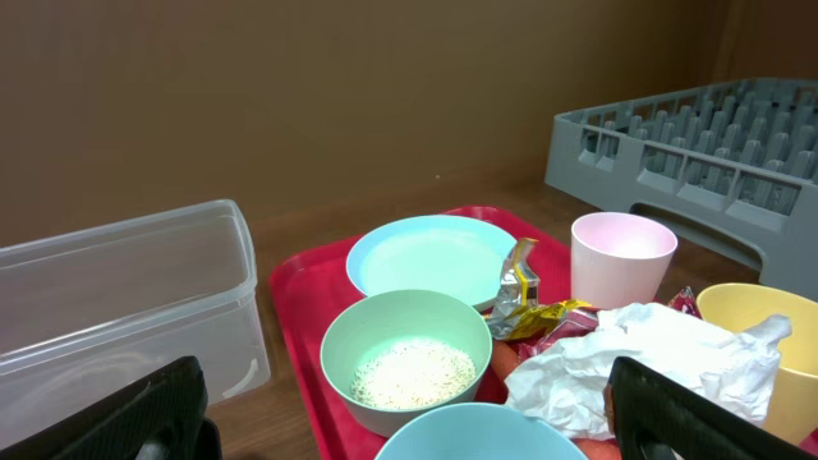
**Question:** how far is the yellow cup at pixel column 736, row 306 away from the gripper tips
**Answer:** Roughly 0.268 m

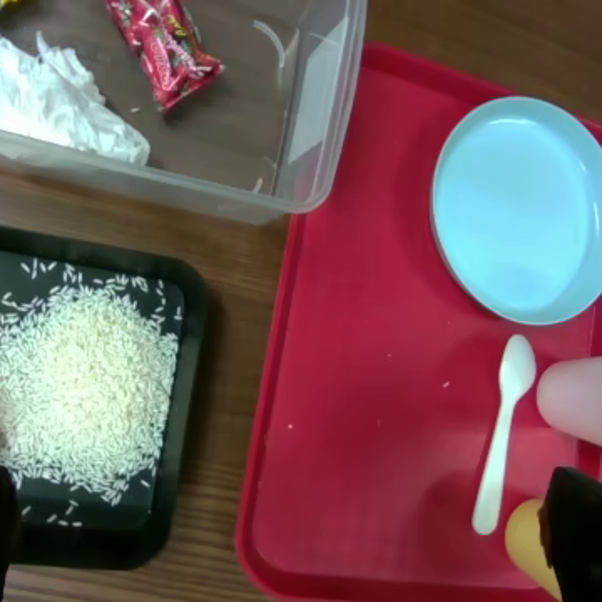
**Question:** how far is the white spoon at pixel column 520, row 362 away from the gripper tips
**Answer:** Roughly 0.391 m

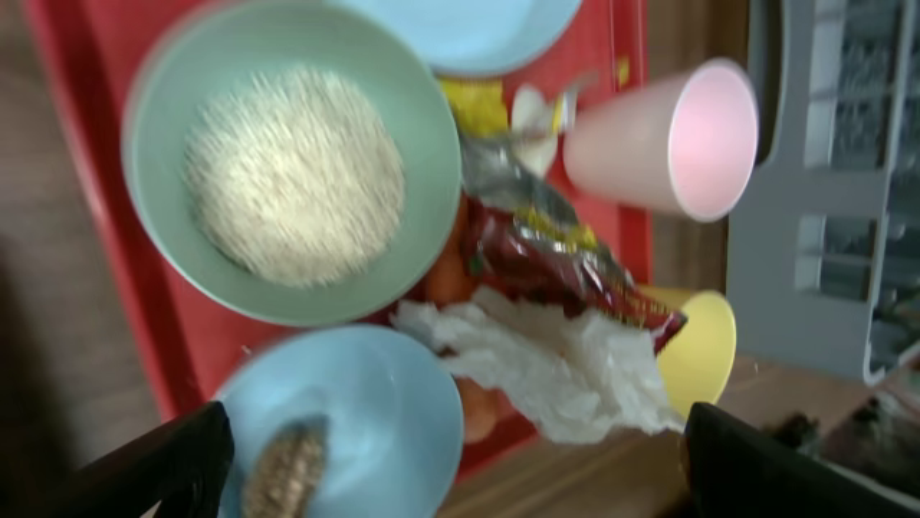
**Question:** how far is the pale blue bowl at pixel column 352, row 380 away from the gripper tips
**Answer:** Roughly 0.153 m

